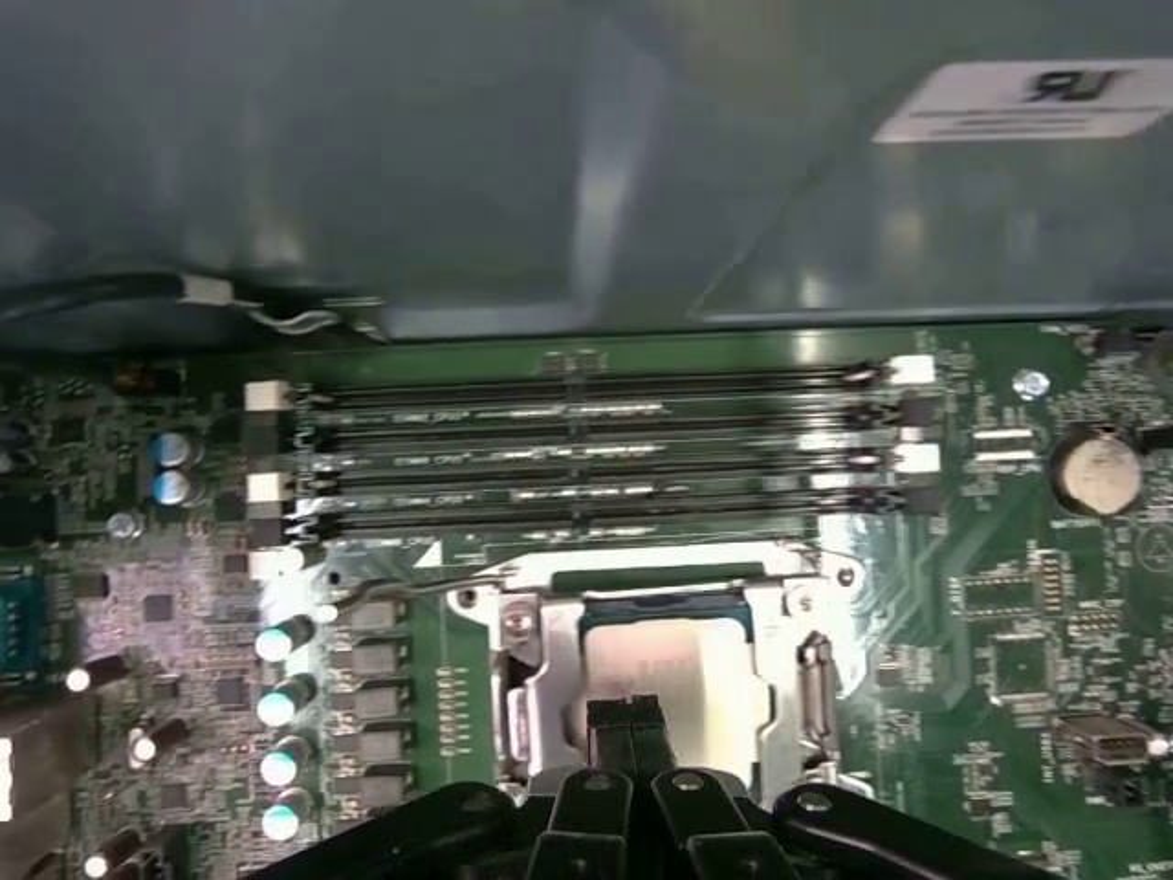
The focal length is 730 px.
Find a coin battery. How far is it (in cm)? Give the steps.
Location: (1098, 470)
Edges: (1052, 474), (1142, 474)
Size in pixels = 1142 - 1052 = 90 px
Actual size ≈ 2.3 cm
Distance = focal length × actual size / size in pixels = 730 × 2.3 / 90 = 18.7 cm
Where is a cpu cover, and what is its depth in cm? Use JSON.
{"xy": [534, 633], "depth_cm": 17.5}
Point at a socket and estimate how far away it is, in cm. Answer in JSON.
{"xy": [669, 682], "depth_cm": 17.2}
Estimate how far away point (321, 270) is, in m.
0.13
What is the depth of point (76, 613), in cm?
17.4
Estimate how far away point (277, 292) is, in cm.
14.4
